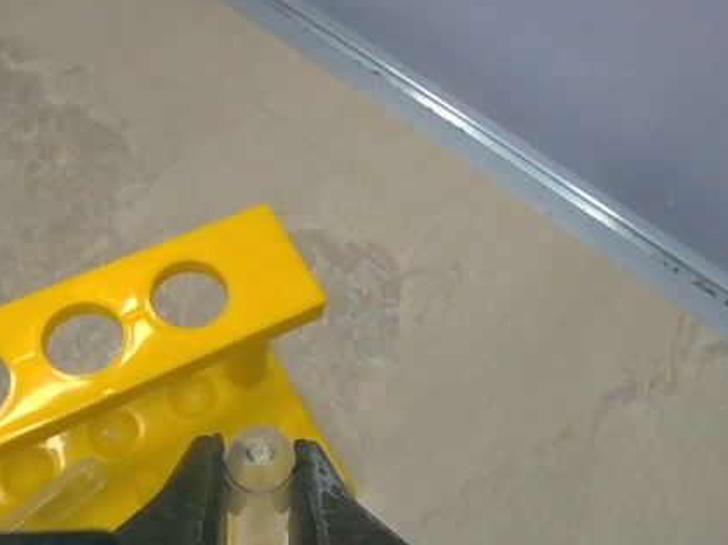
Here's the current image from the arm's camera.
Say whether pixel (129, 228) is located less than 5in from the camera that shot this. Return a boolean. false
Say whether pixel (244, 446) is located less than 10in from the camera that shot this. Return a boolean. true
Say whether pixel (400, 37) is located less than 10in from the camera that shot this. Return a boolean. false
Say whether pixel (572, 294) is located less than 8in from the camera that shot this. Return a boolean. false
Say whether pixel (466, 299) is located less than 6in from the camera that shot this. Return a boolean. false
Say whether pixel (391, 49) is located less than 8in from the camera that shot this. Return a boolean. false
